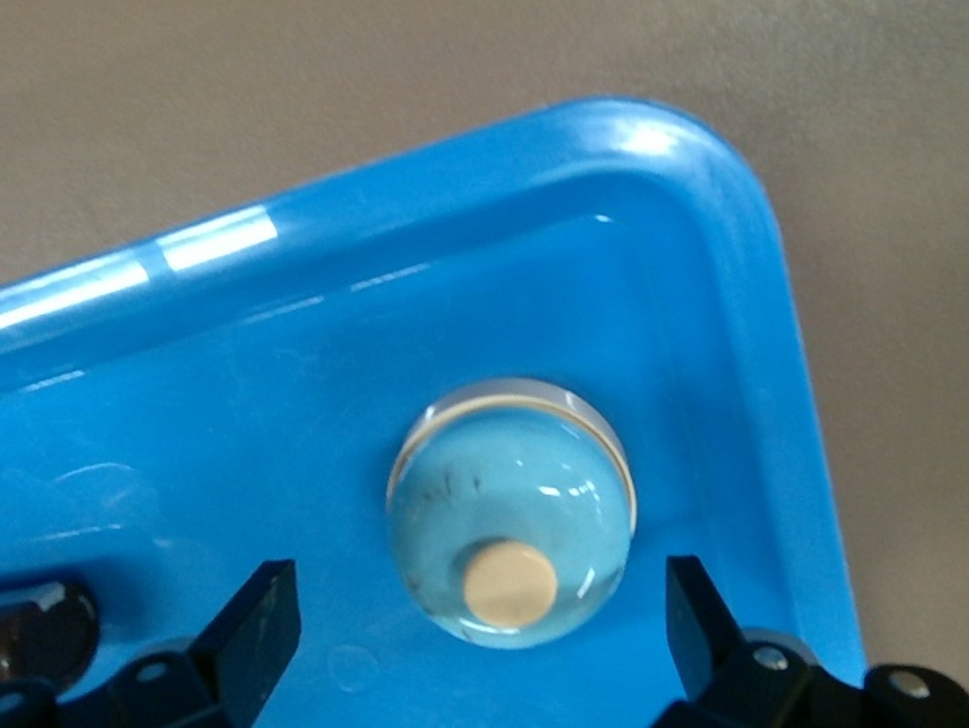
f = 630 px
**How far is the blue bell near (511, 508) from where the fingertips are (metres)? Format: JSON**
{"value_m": 0.04}

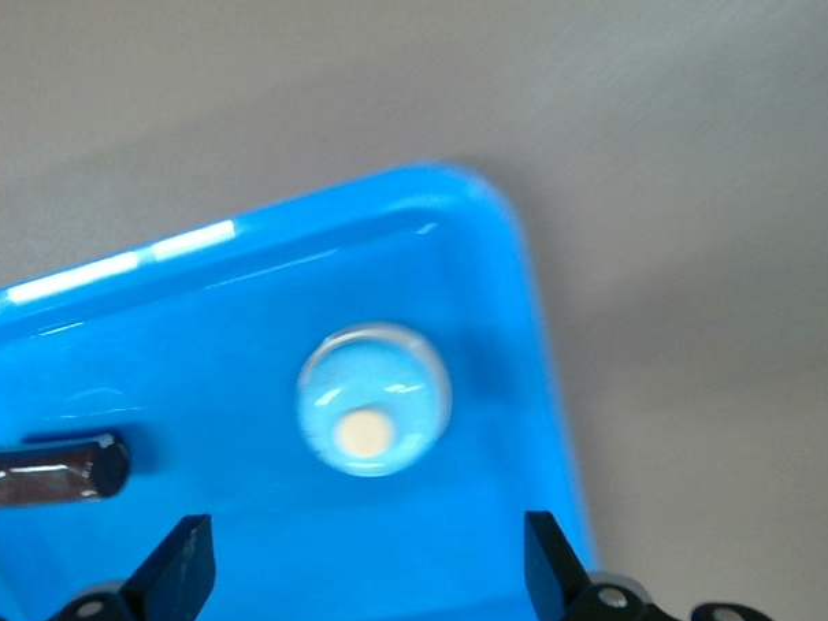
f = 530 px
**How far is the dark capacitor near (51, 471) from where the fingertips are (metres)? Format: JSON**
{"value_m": 0.17}

